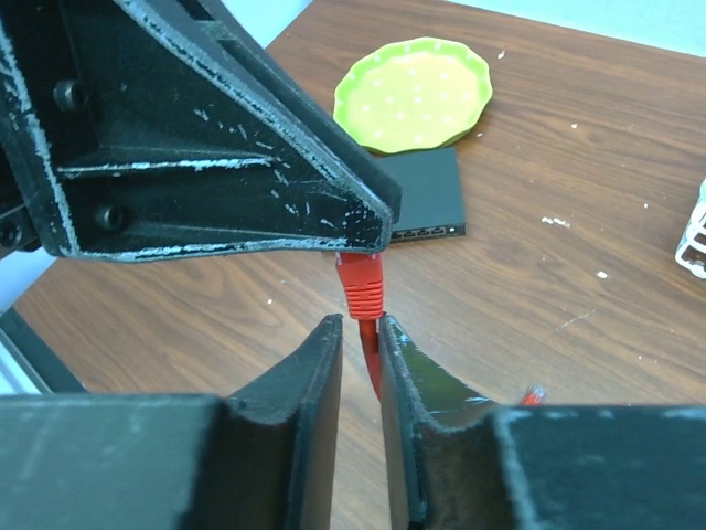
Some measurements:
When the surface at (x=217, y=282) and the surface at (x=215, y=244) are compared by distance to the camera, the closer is the surface at (x=215, y=244).
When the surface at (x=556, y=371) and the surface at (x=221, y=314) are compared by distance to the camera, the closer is the surface at (x=556, y=371).
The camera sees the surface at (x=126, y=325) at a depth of 50.1cm.
